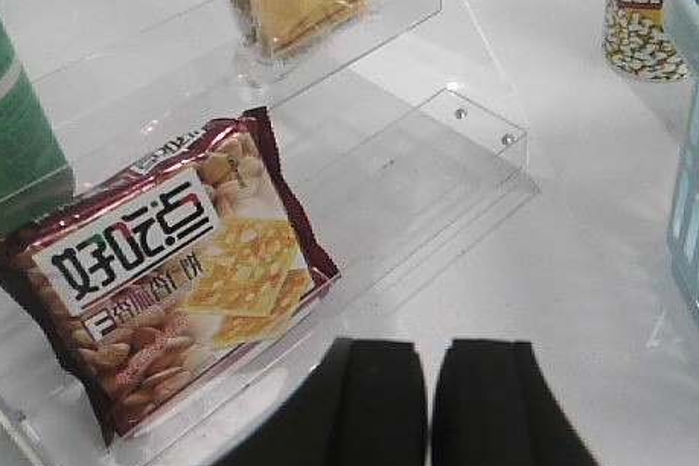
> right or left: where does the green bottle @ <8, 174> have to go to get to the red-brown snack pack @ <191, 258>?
right
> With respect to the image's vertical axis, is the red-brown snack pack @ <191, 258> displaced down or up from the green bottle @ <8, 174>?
down
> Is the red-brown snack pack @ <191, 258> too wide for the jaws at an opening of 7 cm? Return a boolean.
true
